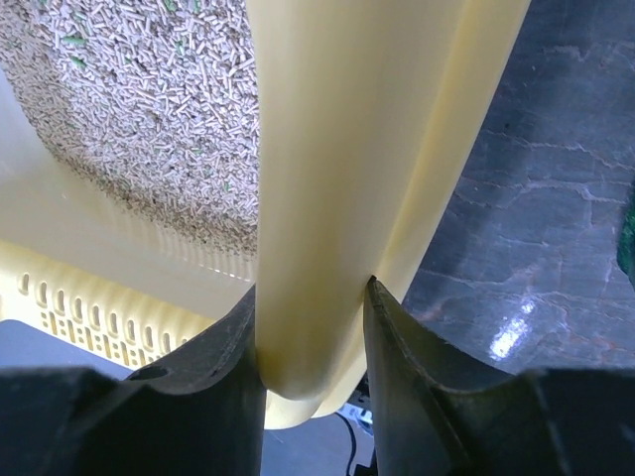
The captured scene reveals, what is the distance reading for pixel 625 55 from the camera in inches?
6.14

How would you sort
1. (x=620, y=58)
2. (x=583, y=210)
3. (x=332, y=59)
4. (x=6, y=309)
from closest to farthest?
(x=332, y=59), (x=620, y=58), (x=583, y=210), (x=6, y=309)

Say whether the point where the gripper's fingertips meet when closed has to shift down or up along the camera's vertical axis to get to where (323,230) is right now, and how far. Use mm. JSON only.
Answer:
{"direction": "up", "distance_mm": 20}

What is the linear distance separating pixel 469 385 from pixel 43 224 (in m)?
0.316

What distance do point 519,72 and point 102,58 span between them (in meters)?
0.204

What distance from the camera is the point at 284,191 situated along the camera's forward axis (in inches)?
3.40

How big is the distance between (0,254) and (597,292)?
353 millimetres

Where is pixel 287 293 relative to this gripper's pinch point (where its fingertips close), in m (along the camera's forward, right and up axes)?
(-0.050, -0.007, 0.005)

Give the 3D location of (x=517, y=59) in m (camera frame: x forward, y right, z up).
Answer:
(0.169, 0.080, 0.071)

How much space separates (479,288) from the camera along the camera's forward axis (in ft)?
0.851

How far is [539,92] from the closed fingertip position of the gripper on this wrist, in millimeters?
123

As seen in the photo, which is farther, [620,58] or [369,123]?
[620,58]

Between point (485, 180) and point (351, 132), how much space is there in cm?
15.1

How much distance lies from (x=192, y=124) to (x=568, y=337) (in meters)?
0.259

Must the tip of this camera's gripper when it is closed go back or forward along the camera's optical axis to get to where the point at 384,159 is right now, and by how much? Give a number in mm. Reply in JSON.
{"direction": "back", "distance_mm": 61}

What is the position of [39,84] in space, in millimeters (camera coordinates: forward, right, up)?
(257, -167, 92)

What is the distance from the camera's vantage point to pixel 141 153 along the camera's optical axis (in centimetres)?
26.7

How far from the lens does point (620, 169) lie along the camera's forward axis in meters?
0.184

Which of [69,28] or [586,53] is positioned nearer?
[586,53]

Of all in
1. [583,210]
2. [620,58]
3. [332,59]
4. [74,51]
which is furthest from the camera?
[74,51]

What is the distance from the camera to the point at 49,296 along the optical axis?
26.3cm

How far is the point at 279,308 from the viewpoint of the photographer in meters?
0.102

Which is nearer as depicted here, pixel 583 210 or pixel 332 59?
pixel 332 59

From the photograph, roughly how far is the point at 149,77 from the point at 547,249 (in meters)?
0.228

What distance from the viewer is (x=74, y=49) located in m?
0.228

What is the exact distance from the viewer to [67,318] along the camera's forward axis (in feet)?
0.869

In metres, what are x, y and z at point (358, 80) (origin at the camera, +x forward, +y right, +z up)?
(0.075, 0.007, 0.028)
